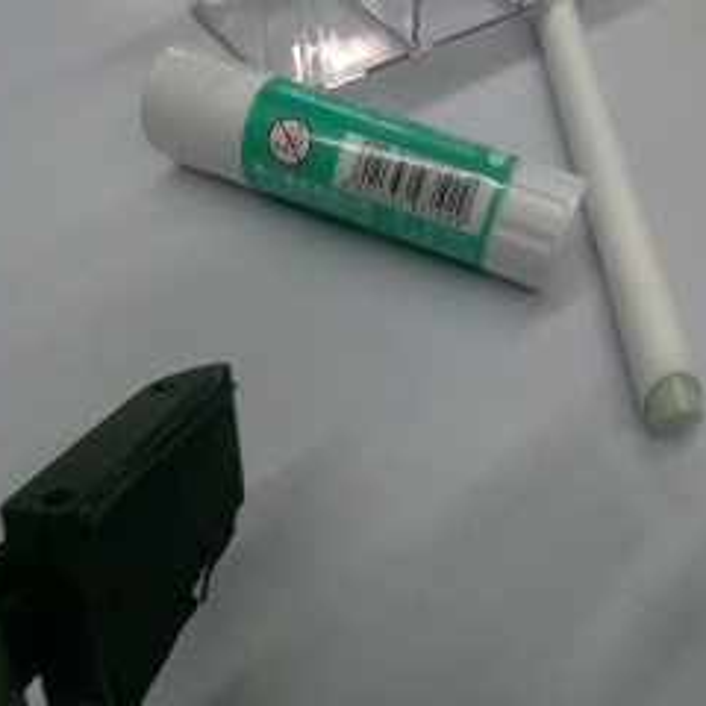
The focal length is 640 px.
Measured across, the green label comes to 2 centimetres.
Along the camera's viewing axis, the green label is 13 centimetres out.
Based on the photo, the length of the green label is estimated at 6 centimetres.
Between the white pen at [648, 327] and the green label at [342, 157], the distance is 7 centimetres.
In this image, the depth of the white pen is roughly 13 centimetres.
